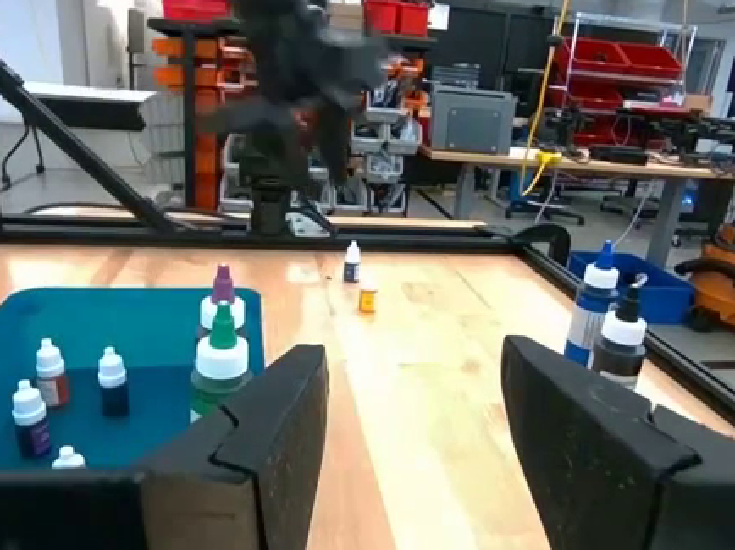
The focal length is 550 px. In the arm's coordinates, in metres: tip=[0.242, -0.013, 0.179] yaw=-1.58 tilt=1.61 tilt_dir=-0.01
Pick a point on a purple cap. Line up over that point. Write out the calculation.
Purple cap: at (222, 286)
Spot straight below the gripper: below the image
Gap right in the image ≈ -0.093 m
Gap up in the image ≈ 0.223 m
Image right, in the arm's axes = (cos(yaw), sin(yaw)) = (cos(-1.58), sin(-1.58)) = (-0.009, -1.000)
Image up, in the arm's axes = (-sin(yaw), cos(yaw)) = (1.000, -0.009)
Move = gap right × image right + gap up × image up = -0.093 × (-0.009, -1.000) + 0.223 × (1.000, -0.009) = (0.224, 0.091) m
Goal = tip + move = (0.242, -0.013) + (0.224, 0.091) = (0.466, 0.078) m
Length of the move = √(0.224² + 0.091²) = 0.242 m
Lined up before moving (within 0.02 m)? 0.242 ≥ 0.02, so no
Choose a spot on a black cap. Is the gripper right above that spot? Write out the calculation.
Black cap: at (629, 302)
Spot straight below the gripper: below the image
Gap right in the image ≈ 0.184 m
Gap up in the image ≈ 0.258 m
Image right, in the arm's axes = (cos(yaw), sin(yaw)) = (cos(-1.58), sin(-1.58)) = (-0.009, -1.000)
Image up, in the arm's axes = (-sin(yaw), cos(yaw)) = (1.000, -0.009)
Move = gap right × image right + gap up × image up = 0.184 × (-0.009, -1.000) + 0.258 × (1.000, -0.009) = (0.256, -0.186) m
Goal = tip + move = (0.242, -0.013) + (0.256, -0.186) = (0.498, -0.199) m
Length of the move = √(0.256² + (-0.186)²) = 0.316 m
Lined up (within 0.02 m)? 0.316 ≥ 0.02, so no
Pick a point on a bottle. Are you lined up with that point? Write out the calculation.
Bottle: at (27, 405)
Spot straight below the gripper: below the image
Gap right in the image ≈ -0.203 m
Gap up in the image ≈ 0.186 m
Image right, in the arm's axes = (cos(yaw), sin(yaw)) = (cos(-1.58), sin(-1.58)) = (-0.009, -1.000)
Image up, in the arm's axes = (-sin(yaw), cos(yaw)) = (1.000, -0.009)
Move = gap right × image right + gap up × image up = -0.203 × (-0.009, -1.000) + 0.186 × (1.000, -0.009) = (0.188, 0.201) m
Goal = tip + move = (0.242, -0.013) + (0.188, 0.201) = (0.430, 0.188) m
Length of the move = √(0.188² + 0.201²) = 0.275 m
Lined up (within 0.02 m)? 0.275 ≥ 0.02, so no
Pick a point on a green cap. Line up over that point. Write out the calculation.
Green cap: at (222, 329)
Spot straight below the gripper: below the image
Gap right in the image ≈ -0.081 m
Gap up in the image ≈ 0.171 m
Image right, in the arm's axes = (cos(yaw), sin(yaw)) = (cos(-1.58), sin(-1.58)) = (-0.009, -1.000)
Image up, in the arm's axes = (-sin(yaw), cos(yaw)) = (1.000, -0.009)
Move = gap right × image right + gap up × image up = -0.081 × (-0.009, -1.000) + 0.171 × (1.000, -0.009) = (0.172, 0.079) m
Goal = tip + move = (0.242, -0.013) + (0.172, 0.079) = (0.414, 0.066) m
Length of the move = √(0.172² + 0.079²) = 0.189 m
Lined up before moving (within 0.02 m)? 0.189 ≥ 0.02, so no
